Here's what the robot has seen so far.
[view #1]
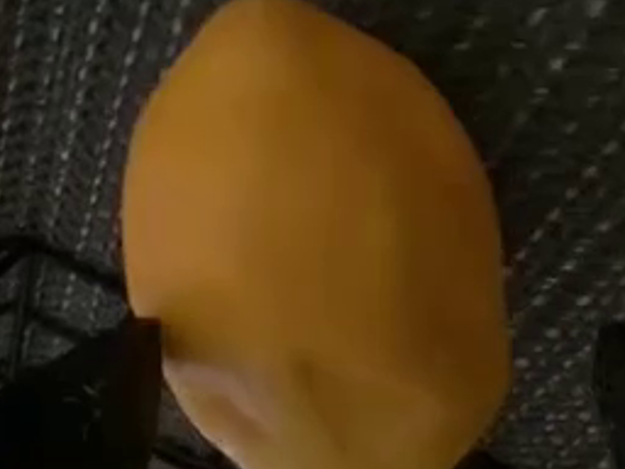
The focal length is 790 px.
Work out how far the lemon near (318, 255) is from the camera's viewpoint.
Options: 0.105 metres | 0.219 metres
0.105 metres
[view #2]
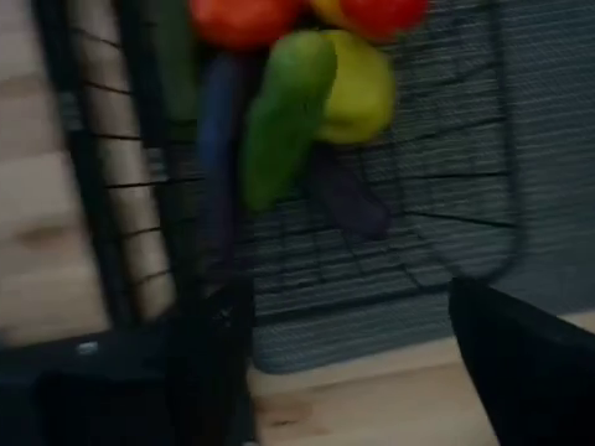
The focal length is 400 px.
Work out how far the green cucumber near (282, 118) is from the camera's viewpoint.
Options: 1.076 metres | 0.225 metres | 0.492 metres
0.225 metres
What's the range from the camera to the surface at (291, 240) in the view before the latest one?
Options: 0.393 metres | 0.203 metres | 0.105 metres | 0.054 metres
0.105 metres
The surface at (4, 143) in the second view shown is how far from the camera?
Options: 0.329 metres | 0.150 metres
0.329 metres
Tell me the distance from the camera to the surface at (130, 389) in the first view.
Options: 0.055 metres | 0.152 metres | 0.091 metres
0.091 metres
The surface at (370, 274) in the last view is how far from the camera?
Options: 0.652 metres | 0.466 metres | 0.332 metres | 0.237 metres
0.332 metres
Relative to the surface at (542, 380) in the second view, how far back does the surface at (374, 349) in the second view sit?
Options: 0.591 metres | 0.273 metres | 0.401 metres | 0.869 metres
0.273 metres
